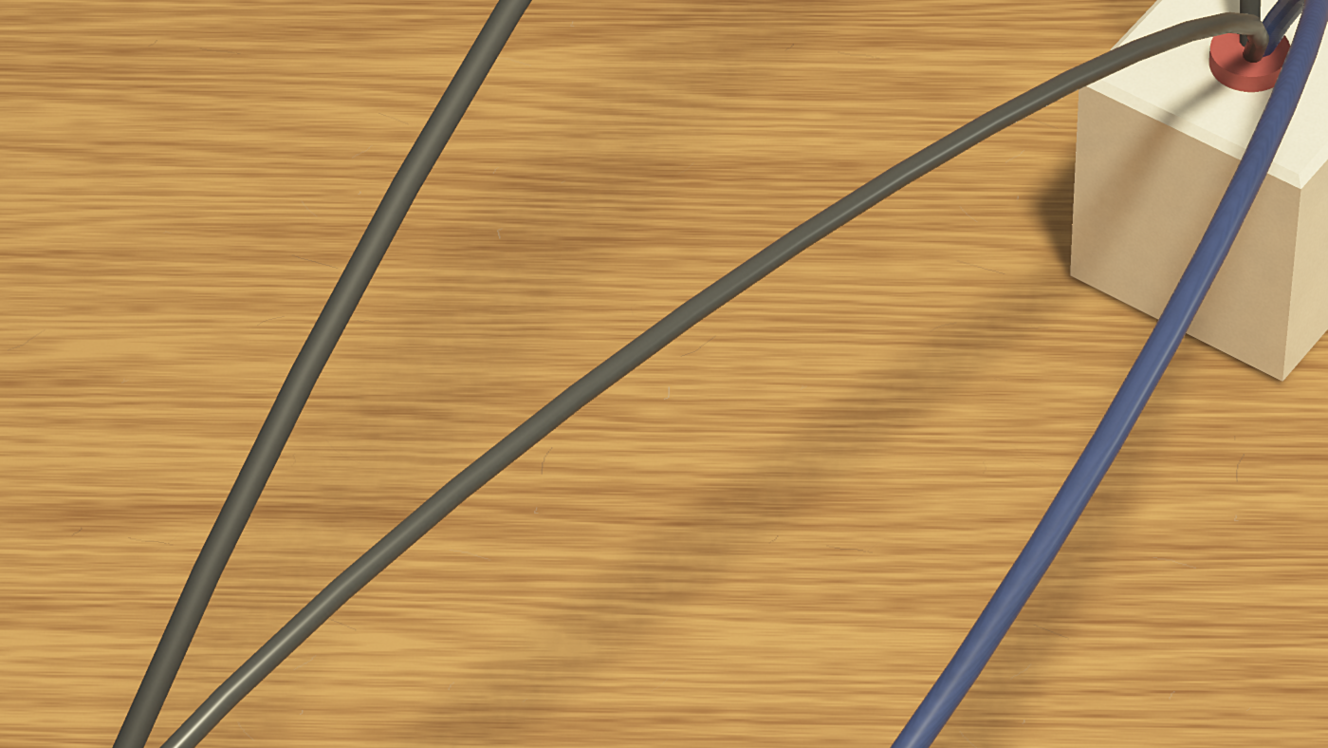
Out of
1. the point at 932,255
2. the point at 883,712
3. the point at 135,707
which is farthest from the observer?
the point at 932,255

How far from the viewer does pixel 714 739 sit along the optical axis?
109.5 centimetres

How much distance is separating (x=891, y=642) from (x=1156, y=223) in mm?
121

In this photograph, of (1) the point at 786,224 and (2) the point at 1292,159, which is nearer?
(2) the point at 1292,159

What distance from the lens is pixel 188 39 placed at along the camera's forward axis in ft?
4.100

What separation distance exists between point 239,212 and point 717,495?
0.493 feet

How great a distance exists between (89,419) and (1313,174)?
29.3cm

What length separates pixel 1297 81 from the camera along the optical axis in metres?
1.032

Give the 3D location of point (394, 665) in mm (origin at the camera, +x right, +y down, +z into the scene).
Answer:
(-61, 66, 1112)

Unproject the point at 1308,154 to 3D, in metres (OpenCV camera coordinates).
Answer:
(0.146, -0.050, 1.115)

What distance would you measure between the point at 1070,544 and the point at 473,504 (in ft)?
0.455

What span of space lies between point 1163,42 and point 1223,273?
0.109 metres

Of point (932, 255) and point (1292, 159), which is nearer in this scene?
point (1292, 159)

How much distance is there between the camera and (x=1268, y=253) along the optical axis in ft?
3.713

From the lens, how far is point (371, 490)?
1.147 m

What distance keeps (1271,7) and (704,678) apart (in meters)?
0.207

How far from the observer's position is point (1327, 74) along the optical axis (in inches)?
44.54

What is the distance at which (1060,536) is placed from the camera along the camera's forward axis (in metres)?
0.941

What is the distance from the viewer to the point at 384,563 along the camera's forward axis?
0.897 m

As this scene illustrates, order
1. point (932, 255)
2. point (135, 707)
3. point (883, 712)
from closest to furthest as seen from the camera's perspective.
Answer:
point (135, 707), point (883, 712), point (932, 255)

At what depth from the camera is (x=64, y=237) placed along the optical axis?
1205 mm

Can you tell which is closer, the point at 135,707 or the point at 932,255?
the point at 135,707

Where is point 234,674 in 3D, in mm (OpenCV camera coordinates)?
(-77, 54, 882)
